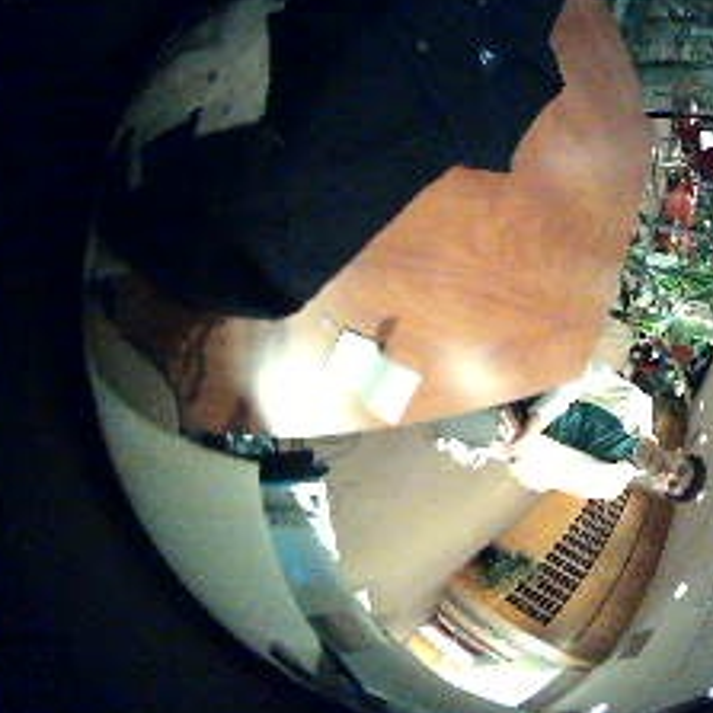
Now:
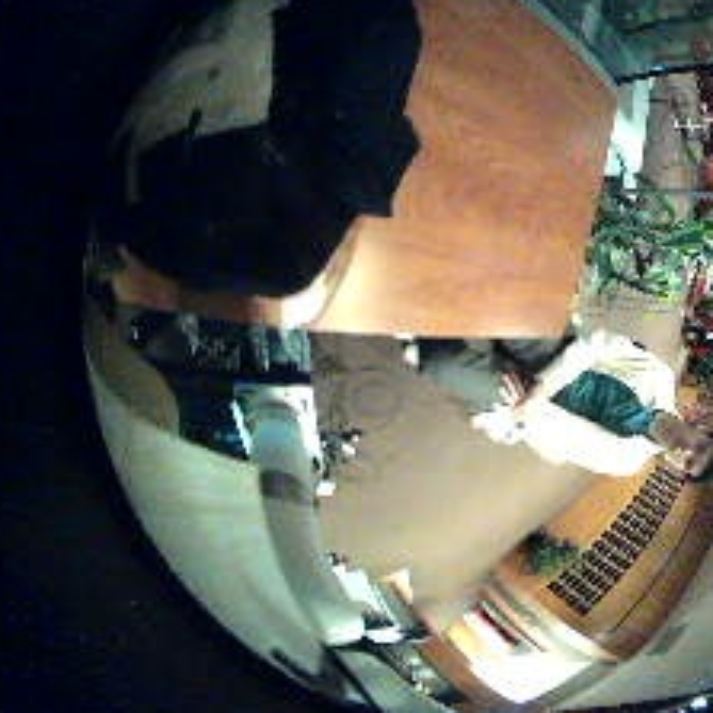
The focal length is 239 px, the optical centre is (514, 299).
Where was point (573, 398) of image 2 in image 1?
[563, 429]
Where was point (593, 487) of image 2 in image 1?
[542, 502]
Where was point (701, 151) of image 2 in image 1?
[665, 185]
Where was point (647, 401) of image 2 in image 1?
[631, 429]
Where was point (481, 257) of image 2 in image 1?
[553, 311]
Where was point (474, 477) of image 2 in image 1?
[433, 500]
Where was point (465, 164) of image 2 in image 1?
[563, 199]
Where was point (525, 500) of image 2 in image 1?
[480, 517]
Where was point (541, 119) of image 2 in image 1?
[616, 159]
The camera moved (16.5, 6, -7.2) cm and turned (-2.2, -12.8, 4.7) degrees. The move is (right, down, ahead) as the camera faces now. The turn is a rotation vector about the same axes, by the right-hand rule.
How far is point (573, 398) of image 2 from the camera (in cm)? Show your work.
In image 1: (563, 429)
Lens distortion: too large to triangulate
Estimated depth ≈ 81.9 cm
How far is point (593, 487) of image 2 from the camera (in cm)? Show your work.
In image 1: (542, 502)
Lens distortion: too large to triangulate
Estimated depth ≈ 364.7 cm
